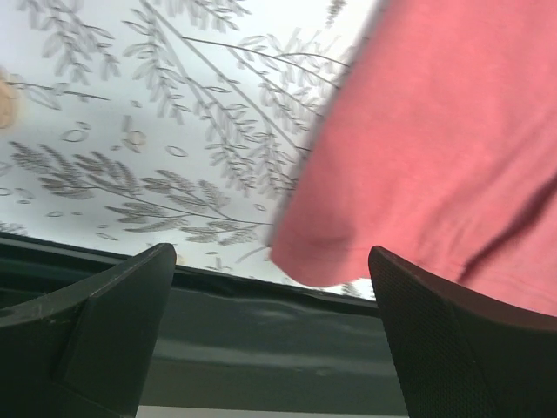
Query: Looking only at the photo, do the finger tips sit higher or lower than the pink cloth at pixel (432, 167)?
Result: lower
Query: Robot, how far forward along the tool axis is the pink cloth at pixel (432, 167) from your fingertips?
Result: 4.3 cm
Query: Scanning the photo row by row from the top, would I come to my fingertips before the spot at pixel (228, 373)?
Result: yes
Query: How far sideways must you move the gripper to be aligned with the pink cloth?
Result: 8.0 cm to the right
